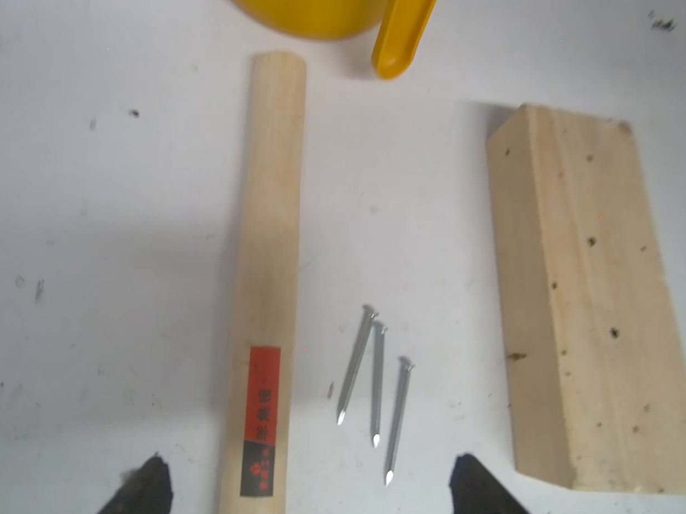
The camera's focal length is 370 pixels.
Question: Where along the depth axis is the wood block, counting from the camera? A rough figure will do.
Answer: approx. 20 centimetres

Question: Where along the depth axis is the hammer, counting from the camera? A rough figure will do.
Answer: approx. 20 centimetres

